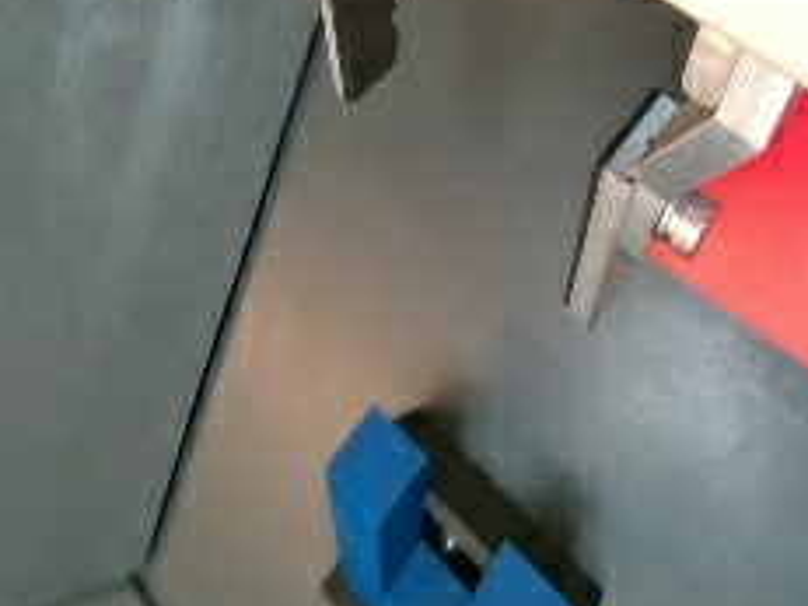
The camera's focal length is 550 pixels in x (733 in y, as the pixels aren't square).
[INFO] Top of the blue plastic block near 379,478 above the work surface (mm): 93
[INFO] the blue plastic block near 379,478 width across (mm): 37
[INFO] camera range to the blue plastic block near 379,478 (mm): 222
